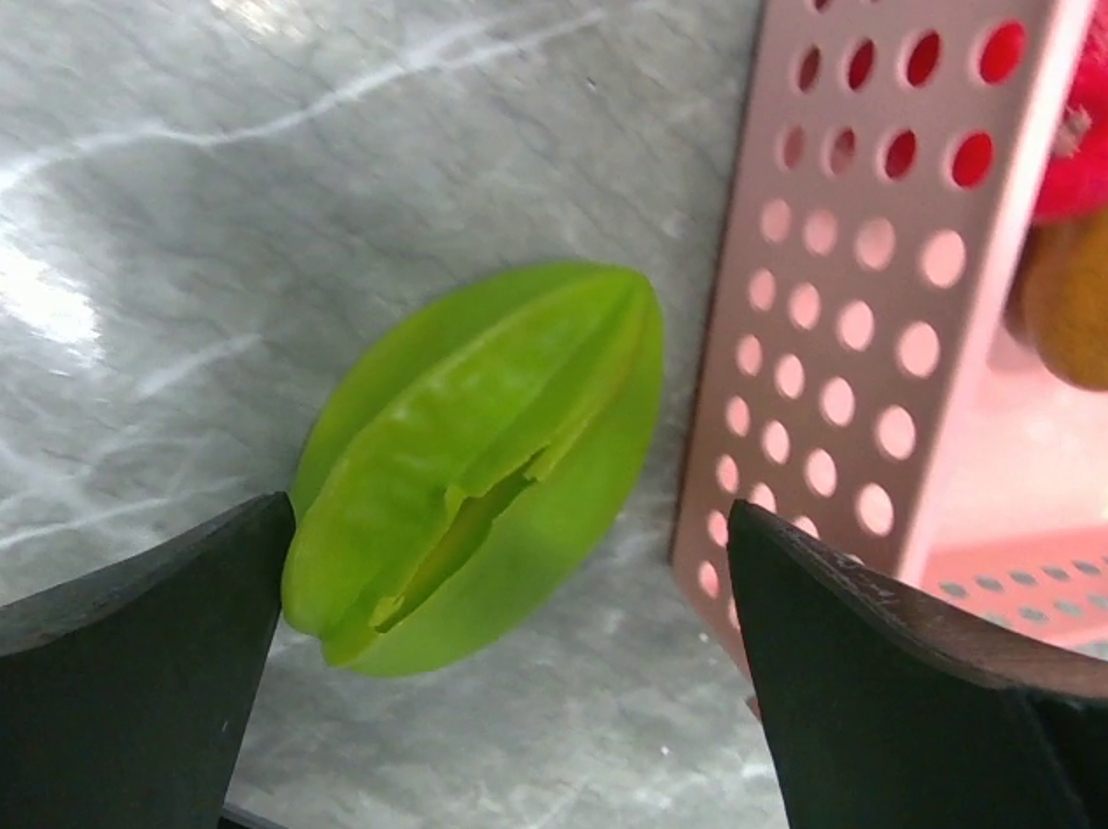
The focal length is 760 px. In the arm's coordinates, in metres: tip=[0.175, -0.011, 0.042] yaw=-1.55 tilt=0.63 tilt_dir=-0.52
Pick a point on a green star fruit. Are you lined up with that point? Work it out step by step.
Green star fruit: pixel (482, 453)
Going straight down, the gripper lands at: (508, 513)
Offset right in the picture ~ -0.007 m
Offset up in the picture ~ 0.016 m
Picture right, in the arm's axes = (cos(yaw), sin(yaw)) = (cos(-1.55), sin(-1.55)) = (0.021, -1.000)
Picture up, in the arm's axes = (-sin(yaw), cos(yaw)) = (1.000, 0.021)
Move = offset right * picture right + offset up * picture up = -0.007 * (0.021, -1.000) + 0.016 * (1.000, 0.021) = (0.016, 0.007) m
Goal = tip + move = (0.175, -0.011) + (0.016, 0.007) = (0.191, -0.004) m
Distance to move = sqrt(0.016**2 + 0.007**2) = 0.017 m
Lined up (within 0.02 m)? 0.017 < 0.02, so yes
